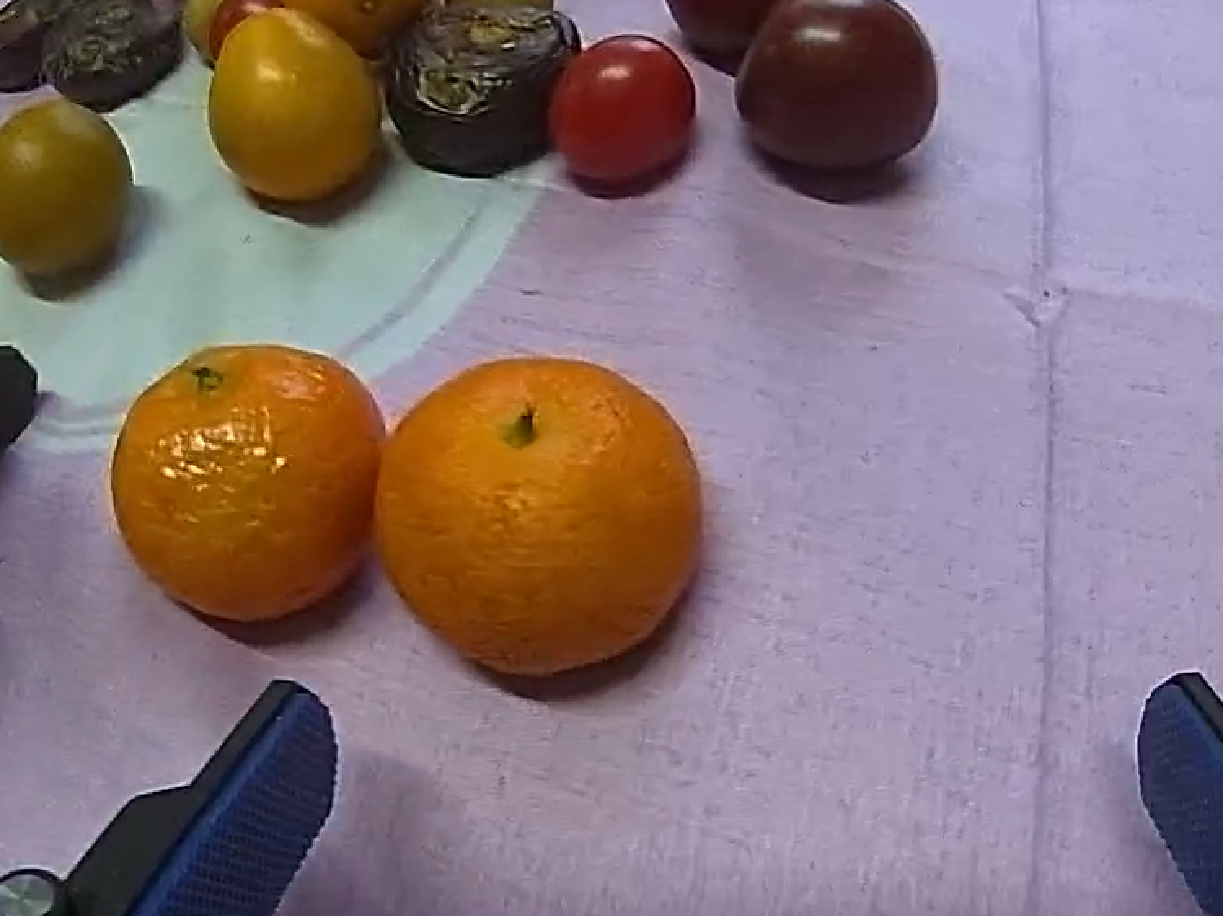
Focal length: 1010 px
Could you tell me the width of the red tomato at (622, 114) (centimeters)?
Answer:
Approximately 2.9 centimeters
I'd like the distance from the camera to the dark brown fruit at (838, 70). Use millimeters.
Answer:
Approximately 184 millimeters
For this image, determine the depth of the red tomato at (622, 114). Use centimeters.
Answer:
Approximately 19.1 centimeters
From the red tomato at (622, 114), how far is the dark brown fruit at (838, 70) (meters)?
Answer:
Approximately 0.043 meters
